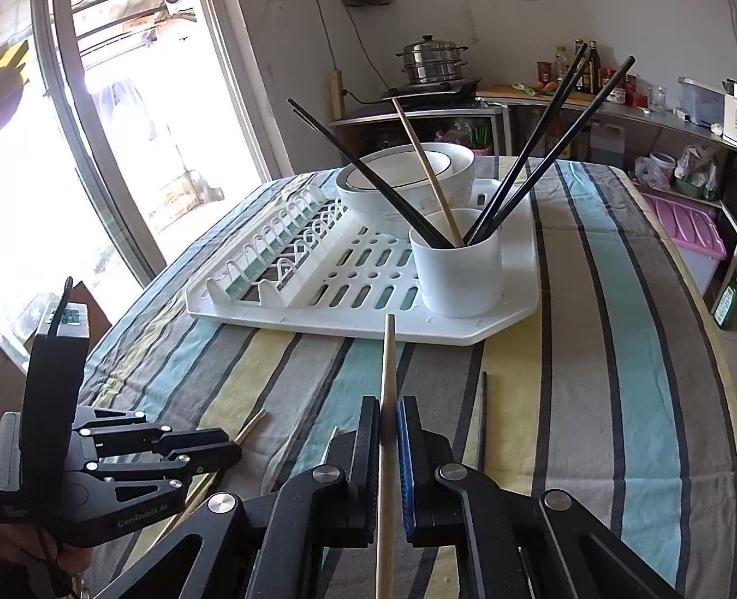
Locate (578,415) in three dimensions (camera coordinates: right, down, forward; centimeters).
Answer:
(13.2, 7.2, 17.3)

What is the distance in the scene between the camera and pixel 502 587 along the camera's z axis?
37 mm

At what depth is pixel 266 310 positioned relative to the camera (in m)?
0.321

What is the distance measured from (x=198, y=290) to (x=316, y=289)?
0.561ft

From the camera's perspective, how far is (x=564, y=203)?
367 millimetres

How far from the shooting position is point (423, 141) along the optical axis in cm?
135.8

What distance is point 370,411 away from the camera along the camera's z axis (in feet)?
0.343

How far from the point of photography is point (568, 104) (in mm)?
814

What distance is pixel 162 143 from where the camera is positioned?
7.081ft

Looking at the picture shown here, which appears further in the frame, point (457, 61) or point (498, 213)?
point (457, 61)

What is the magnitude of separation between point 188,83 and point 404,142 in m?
1.901

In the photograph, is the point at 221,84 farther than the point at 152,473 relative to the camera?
Yes

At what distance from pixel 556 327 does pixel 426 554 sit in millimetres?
187

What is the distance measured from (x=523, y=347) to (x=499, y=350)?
18mm

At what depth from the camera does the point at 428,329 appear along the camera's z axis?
244mm

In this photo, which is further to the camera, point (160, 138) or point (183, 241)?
point (183, 241)

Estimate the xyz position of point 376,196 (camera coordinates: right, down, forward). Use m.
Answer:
(0.007, -0.095, 0.303)

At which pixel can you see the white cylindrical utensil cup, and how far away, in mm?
(461, 272), 223 mm
